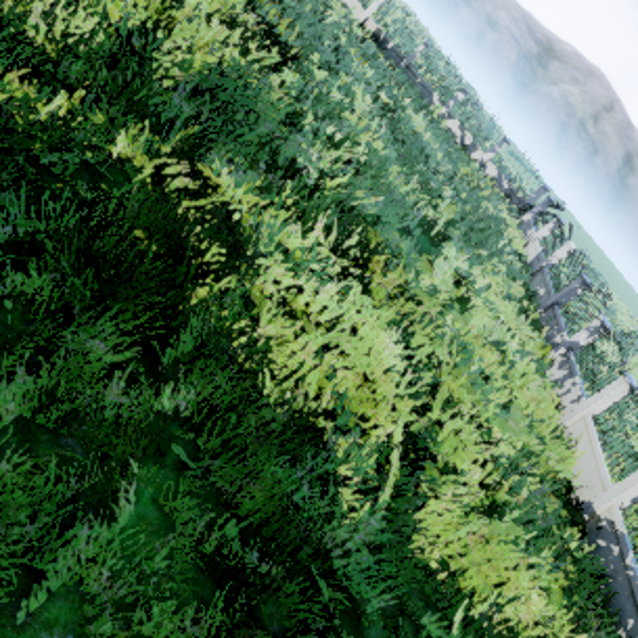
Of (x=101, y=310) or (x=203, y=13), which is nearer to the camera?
(x=101, y=310)

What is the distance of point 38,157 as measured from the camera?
322 inches

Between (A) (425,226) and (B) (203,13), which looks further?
(A) (425,226)

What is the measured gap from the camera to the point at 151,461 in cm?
694

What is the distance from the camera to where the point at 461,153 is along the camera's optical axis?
31.8 meters

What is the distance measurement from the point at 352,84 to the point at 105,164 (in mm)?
14669

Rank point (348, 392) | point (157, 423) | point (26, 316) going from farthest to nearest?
point (348, 392) → point (157, 423) → point (26, 316)

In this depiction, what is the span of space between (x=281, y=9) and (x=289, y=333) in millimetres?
15693

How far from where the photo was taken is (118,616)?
5699 mm

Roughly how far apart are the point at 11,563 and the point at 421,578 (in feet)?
15.2

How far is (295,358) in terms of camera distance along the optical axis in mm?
9338

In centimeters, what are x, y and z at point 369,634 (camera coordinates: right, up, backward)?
(62, -325, -778)

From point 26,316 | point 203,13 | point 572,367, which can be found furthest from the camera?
point 572,367

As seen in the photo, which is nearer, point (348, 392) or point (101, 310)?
point (101, 310)

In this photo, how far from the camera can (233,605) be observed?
264 inches

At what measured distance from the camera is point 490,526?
10.5m

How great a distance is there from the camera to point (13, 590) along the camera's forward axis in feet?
17.8

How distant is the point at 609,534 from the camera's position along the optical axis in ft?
43.6

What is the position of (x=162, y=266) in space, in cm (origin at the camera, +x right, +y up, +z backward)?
(-173, 66, -803)

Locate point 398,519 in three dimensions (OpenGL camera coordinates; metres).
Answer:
(1.10, -2.50, -9.13)

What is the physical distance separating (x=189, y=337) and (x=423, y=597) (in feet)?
14.1

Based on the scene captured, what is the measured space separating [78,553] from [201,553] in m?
1.31

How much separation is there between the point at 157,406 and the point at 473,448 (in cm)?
635
